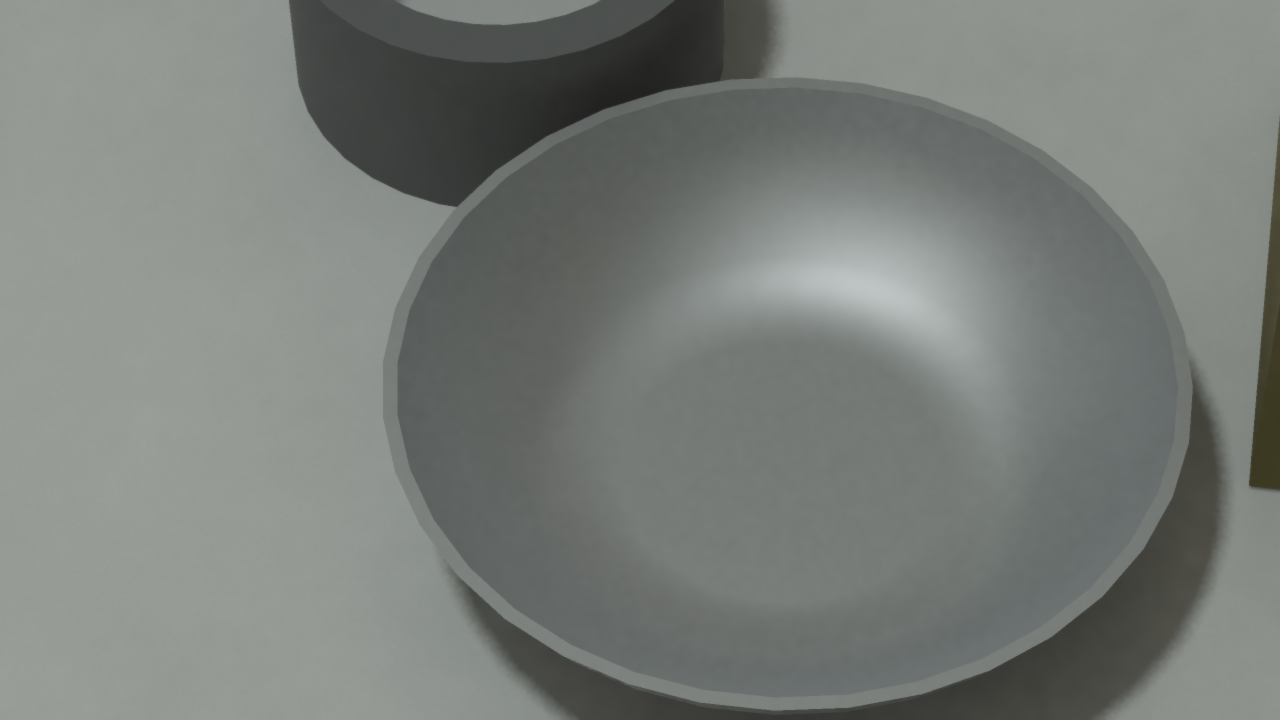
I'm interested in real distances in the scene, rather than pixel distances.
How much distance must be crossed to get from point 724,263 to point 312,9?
0.105m

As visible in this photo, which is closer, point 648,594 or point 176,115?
point 648,594

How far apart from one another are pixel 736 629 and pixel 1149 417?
9.5 cm

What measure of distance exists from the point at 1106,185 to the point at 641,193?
107 millimetres

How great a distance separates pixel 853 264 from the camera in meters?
0.881

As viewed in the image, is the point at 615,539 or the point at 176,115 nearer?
the point at 615,539

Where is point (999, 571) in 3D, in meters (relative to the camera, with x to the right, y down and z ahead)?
(0.073, 0.043, 0.831)

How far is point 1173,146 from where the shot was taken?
0.914m

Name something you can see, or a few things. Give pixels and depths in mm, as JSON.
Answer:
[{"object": "bowl", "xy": [787, 394], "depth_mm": 865}]

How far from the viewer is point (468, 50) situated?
2.852 ft

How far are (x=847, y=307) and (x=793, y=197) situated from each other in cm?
2.7

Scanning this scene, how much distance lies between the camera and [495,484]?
839 mm

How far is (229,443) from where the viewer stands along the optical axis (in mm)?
864

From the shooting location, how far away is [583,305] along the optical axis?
0.872 m

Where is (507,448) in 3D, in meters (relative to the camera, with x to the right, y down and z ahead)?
(-0.028, 0.018, 0.848)

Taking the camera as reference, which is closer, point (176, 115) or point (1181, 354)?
point (1181, 354)

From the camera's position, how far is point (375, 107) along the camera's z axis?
89.1 cm

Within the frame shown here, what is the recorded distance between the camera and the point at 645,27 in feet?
2.871
